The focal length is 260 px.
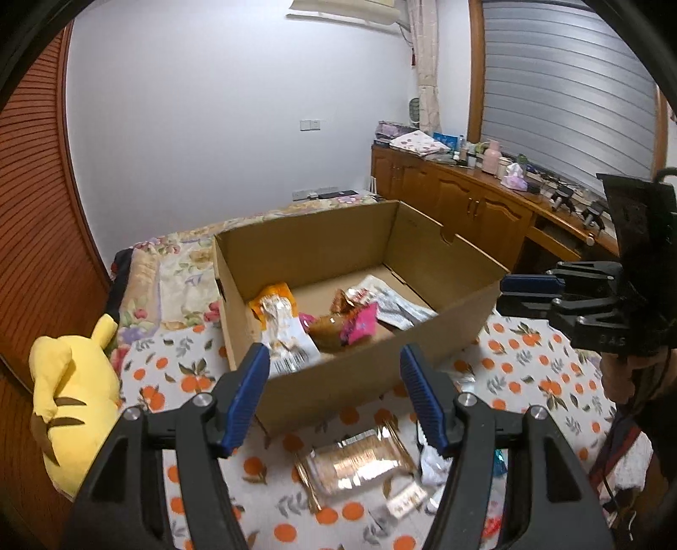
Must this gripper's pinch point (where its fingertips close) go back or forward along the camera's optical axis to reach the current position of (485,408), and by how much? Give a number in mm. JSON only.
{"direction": "back", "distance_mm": 63}

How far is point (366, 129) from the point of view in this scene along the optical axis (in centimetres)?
203.4

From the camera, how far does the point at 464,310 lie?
23.6 centimetres

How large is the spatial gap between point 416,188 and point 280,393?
194.9 cm

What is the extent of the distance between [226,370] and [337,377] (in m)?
0.176

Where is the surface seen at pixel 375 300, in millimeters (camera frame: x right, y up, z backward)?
(60, -30, -394)

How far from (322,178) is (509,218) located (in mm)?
1558

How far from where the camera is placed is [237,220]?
1.302m

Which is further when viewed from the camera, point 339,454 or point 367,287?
point 367,287

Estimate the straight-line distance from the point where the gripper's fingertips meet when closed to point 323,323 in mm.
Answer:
192

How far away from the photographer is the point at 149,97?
1.101m

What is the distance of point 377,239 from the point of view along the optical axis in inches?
17.74

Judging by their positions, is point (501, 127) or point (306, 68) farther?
point (306, 68)

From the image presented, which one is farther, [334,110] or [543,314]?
[334,110]

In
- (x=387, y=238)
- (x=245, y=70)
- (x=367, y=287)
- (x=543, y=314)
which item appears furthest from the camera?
(x=245, y=70)

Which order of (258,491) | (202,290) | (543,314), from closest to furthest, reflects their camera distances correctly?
(543,314)
(258,491)
(202,290)

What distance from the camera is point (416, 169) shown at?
175.3 cm

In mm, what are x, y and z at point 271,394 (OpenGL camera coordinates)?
(-47, -83, -172)

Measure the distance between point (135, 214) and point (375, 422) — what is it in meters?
2.174

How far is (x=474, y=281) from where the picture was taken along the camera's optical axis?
0.313 metres

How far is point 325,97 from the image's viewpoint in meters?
1.719

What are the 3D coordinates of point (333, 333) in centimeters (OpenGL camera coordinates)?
(-0.3, -6.4, -31.6)

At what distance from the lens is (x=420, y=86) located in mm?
1615

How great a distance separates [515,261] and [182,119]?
7.758 feet

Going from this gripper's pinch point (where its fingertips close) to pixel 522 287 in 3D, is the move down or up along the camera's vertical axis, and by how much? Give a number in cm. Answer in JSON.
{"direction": "up", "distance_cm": 2.9}

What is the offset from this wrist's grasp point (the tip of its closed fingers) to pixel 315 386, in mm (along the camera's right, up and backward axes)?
(-16, -47, -59)

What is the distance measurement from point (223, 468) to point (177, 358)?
6.71 inches
